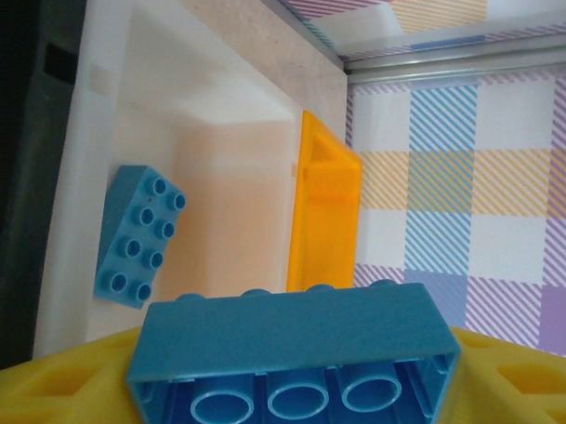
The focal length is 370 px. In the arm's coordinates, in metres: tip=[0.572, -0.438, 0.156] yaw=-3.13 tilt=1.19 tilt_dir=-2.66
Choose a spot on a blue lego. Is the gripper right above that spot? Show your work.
Blue lego: at (294, 343)
Spot straight below the gripper: (295, 343)
Gap right in the picture ~ -0.020 m
Gap up in the picture ~ 0.008 m
Picture right, in the arm's axes = (cos(yaw), sin(yaw)) = (cos(-3.13), sin(-3.13)) = (-1.000, -0.012)
Picture up, in the arm's axes = (-sin(yaw), cos(yaw)) = (0.012, -1.000)
Move = gap right * picture right + gap up * picture up = -0.020 * (-1.000, -0.012) + 0.008 * (0.012, -1.000) = (0.020, -0.008) m
Goal = tip + move = (0.572, -0.438) + (0.020, -0.008) = (0.592, -0.446) m
Length of the move = sqrt(0.020**2 + (-0.008)**2) = 0.022 m
Lined up (within 0.02 m)? 0.022 >= 0.02, so no
